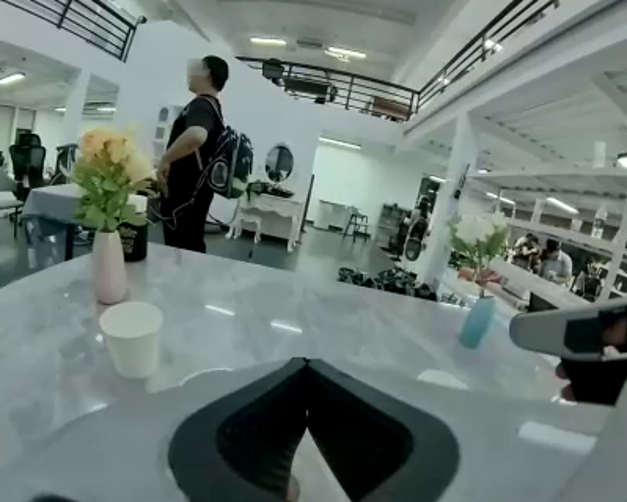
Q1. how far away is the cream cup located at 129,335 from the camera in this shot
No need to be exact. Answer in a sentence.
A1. The cream cup located at 129,335 lies at roughly 0.2 metres from the camera.

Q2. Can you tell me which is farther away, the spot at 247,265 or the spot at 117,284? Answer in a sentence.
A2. Comparing the spot at 117,284 and the spot at 247,265, the more distant object is the spot at 247,265.

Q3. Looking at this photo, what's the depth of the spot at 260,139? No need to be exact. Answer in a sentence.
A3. The camera depth at the spot at 260,139 is 3.3 metres.

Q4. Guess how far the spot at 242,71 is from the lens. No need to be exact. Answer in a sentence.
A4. The spot at 242,71 lies at roughly 3.1 metres from the camera.

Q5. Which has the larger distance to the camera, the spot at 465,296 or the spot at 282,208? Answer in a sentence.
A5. Comparing the spot at 465,296 with the spot at 282,208, the object at greater depth is the spot at 282,208.

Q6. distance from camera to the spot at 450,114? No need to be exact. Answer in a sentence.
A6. Relative to the camera, the spot at 450,114 sits at a depth of 2.8 metres.

